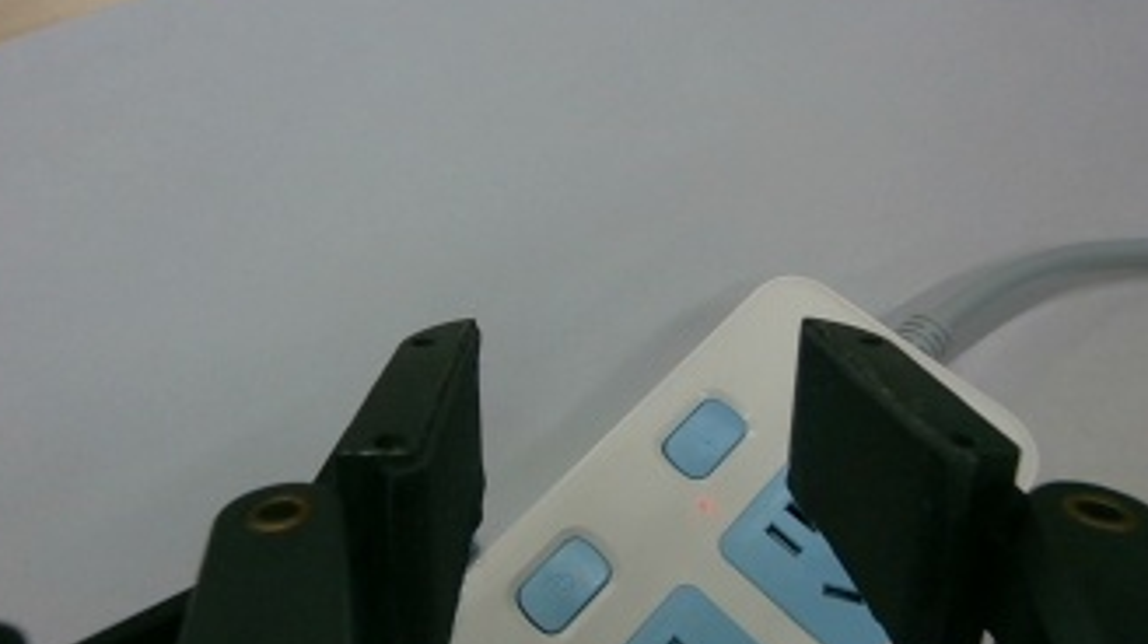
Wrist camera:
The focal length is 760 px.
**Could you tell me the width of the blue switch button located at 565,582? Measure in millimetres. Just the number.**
11

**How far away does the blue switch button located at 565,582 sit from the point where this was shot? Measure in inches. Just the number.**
5.7

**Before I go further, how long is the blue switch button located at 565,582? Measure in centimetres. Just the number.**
1.7

